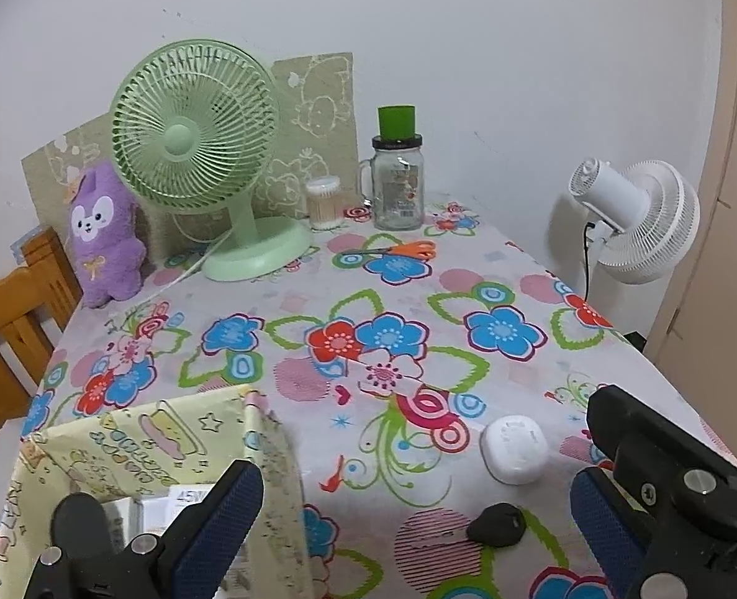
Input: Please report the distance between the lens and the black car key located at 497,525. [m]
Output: 0.198 m from the camera.
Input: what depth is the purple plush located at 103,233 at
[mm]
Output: Roughly 470 mm.
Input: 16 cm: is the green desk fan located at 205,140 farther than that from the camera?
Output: Yes.
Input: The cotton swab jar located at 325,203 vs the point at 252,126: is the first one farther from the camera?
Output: Yes.
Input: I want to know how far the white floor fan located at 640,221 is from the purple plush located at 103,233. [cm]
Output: Best guess: 94.1 cm.
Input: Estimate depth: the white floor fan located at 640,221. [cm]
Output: Approximately 60.9 cm.
